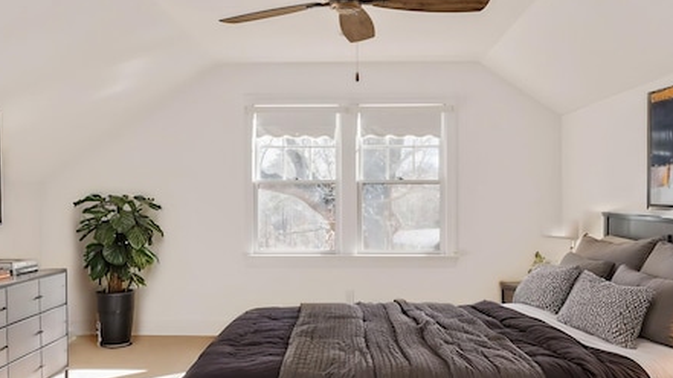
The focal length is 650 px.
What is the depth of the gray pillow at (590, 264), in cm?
396.3
